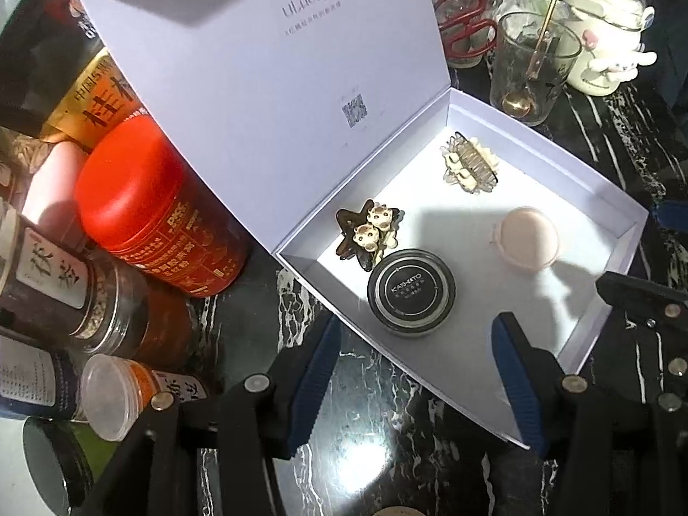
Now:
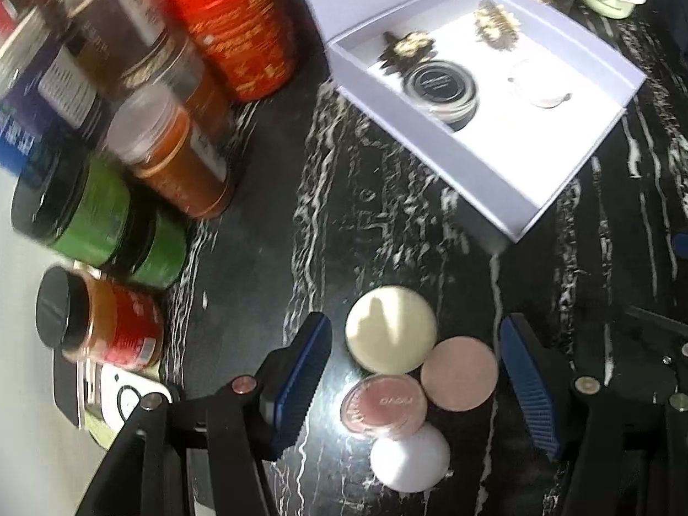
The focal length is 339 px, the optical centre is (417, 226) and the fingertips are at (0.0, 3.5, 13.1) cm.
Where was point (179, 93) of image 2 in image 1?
[133, 337]
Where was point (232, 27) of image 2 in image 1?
[160, 254]
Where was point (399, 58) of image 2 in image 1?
[360, 250]
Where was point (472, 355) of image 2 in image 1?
out of view
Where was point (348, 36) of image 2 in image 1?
[291, 242]
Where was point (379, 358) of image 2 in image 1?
out of view
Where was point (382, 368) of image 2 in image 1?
out of view
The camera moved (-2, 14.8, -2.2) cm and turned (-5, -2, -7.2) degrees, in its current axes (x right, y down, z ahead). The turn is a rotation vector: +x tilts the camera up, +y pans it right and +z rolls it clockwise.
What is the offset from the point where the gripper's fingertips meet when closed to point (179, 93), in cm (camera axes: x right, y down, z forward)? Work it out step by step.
Same point in image 1: (133, 337)
Lens distortion: too large to triangulate
Depth ≈ 20.8 cm
Right of the camera ≈ -19.1 cm
Down from the camera ≈ -10.7 cm
From the fingertips = (right, down, depth) - fingertips = (-19.1, -10.7, 20.8) - (0.0, 3.5, 13.1) = (-19.1, -14.2, 7.7) cm
Between the fingers? no
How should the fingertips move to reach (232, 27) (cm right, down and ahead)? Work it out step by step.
Same point in image 1: (160, 254)
Lens distortion: too large to triangulate
Depth ≈ 21.7 cm
Right of the camera ≈ -15.5 cm
Down from the camera ≈ -16.7 cm
From the fingertips = (right, down, depth) - fingertips = (-15.5, -16.7, 21.7) - (0.0, 3.5, 13.1) = (-15.5, -20.2, 8.6) cm
Between the fingers? no
